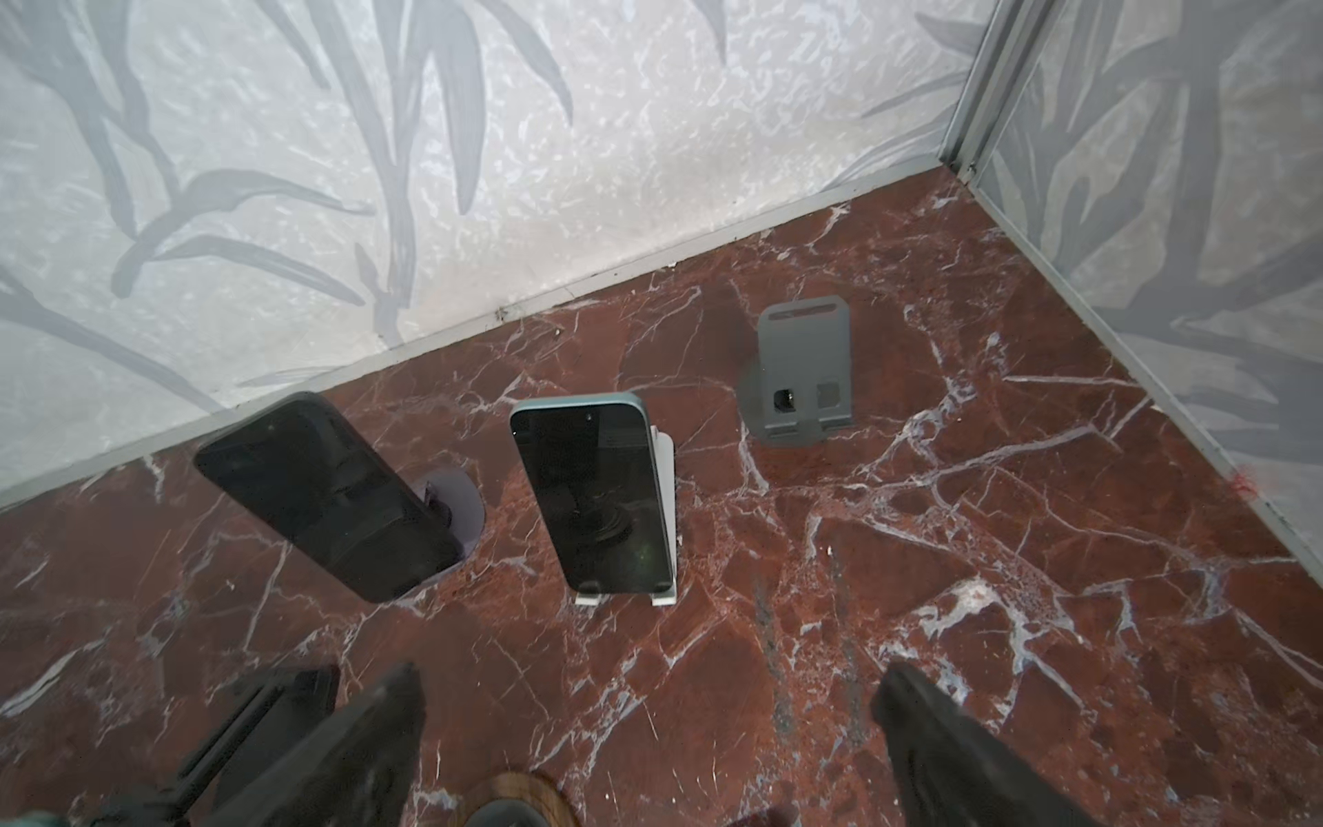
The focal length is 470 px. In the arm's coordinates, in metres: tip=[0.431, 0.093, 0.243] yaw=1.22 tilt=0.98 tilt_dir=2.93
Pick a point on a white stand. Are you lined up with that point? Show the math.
White stand: at (663, 595)
Going straight down, the gripper lands at: (717, 684)
Gap right in the image ~ -0.030 m
Gap up in the image ~ 0.049 m
Image right, in the arm's axes = (cos(yaw), sin(yaw)) = (cos(1.22), sin(1.22)) = (0.344, 0.939)
Image up, in the arm's axes = (-sin(yaw), cos(yaw)) = (-0.939, 0.344)
Move = gap right * image right + gap up * image up = -0.030 * (0.344, 0.939) + 0.049 * (-0.939, 0.344) = (-0.056, -0.011) m
New position = tip + move = (0.431, 0.093) + (-0.056, -0.011) = (0.375, 0.082) m
Length of the move = sqrt((-0.056)**2 + (-0.011)**2) = 0.057 m
Lined up (within 0.02 m)? 0.057 >= 0.02, so no
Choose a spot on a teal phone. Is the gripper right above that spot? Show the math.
Teal phone: at (581, 437)
Going straight down, the gripper lands at: (717, 684)
Gap right in the image ~ -0.051 m
Gap up in the image ~ 0.104 m
Image right, in the arm's axes = (cos(yaw), sin(yaw)) = (cos(1.22), sin(1.22)) = (0.344, 0.939)
Image up, in the arm's axes = (-sin(yaw), cos(yaw)) = (-0.939, 0.344)
Move = gap right * image right + gap up * image up = -0.051 * (0.344, 0.939) + 0.104 * (-0.939, 0.344) = (-0.115, -0.012) m
New position = tip + move = (0.431, 0.093) + (-0.115, -0.012) = (0.316, 0.081) m
Length of the move = sqrt((-0.115)**2 + (-0.012)**2) = 0.116 m
Lined up (within 0.02 m)? 0.116 >= 0.02, so no
